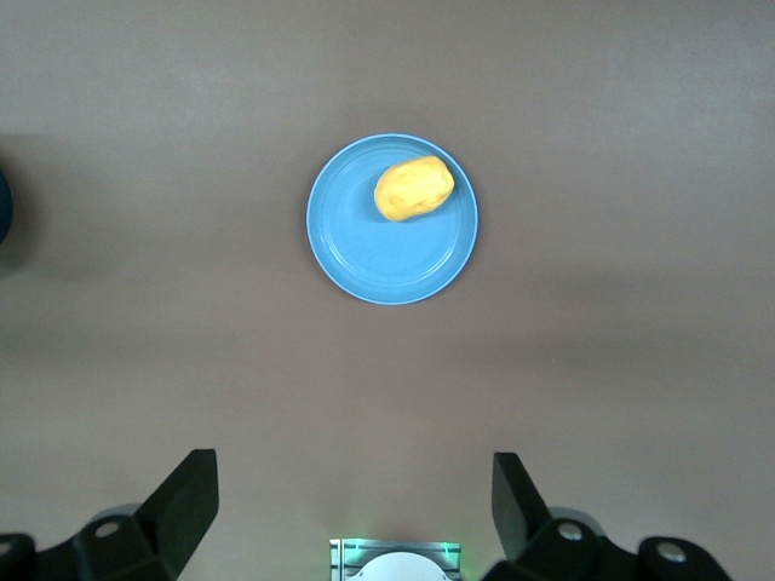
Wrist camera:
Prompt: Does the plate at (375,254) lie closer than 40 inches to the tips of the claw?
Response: yes

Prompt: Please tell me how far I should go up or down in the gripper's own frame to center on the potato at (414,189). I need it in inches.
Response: 5.1 up

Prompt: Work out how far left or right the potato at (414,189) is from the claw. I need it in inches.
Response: 1.6 to the right

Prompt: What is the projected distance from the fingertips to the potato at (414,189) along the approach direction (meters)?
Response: 0.359

